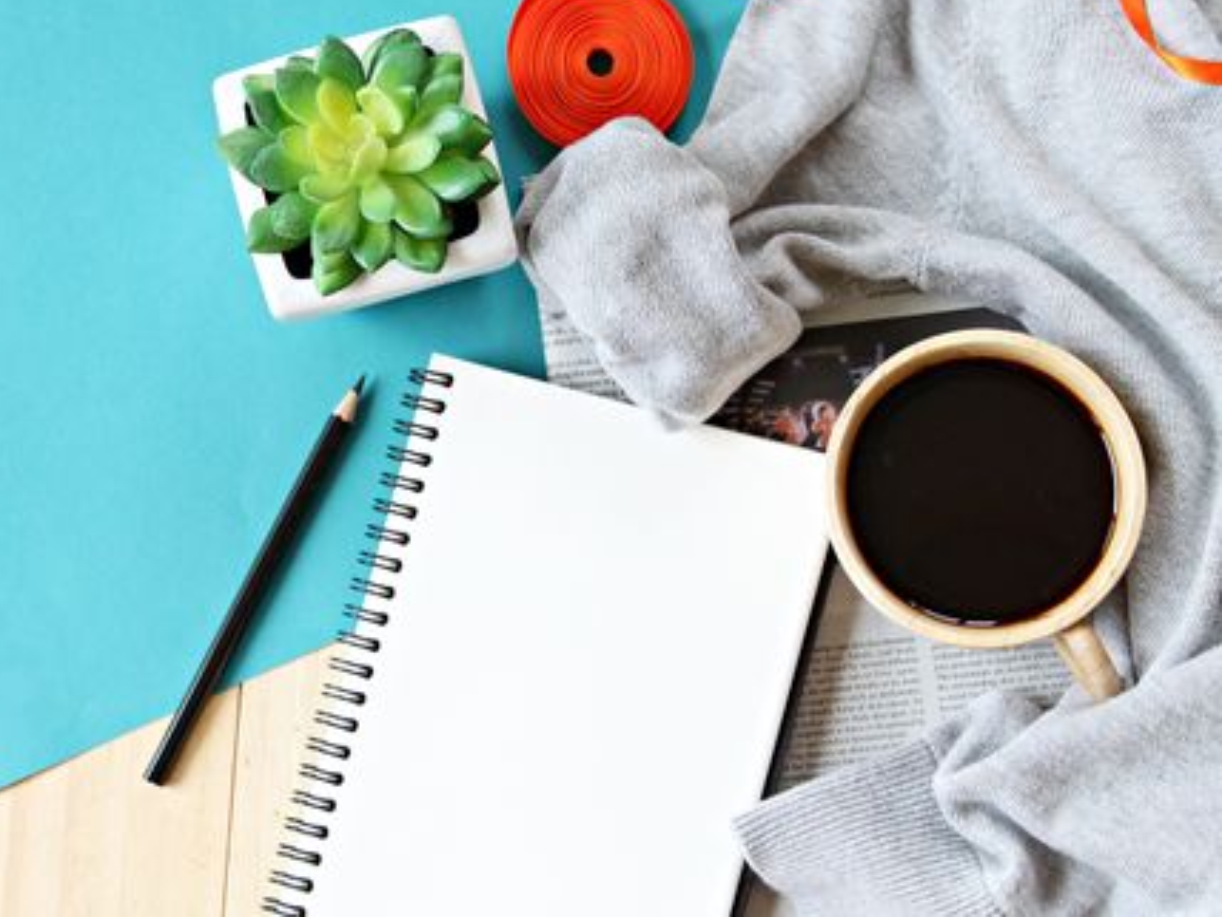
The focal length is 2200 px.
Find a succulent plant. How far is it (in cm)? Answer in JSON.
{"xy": [360, 158], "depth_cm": 69.0}
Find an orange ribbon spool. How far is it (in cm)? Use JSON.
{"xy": [596, 55], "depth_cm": 77.8}
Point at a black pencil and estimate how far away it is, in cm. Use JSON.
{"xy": [254, 588], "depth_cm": 76.8}
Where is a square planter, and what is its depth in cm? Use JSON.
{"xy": [391, 280], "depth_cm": 72.1}
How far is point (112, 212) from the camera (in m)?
0.79
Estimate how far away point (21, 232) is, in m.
0.79
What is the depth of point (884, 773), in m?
0.73
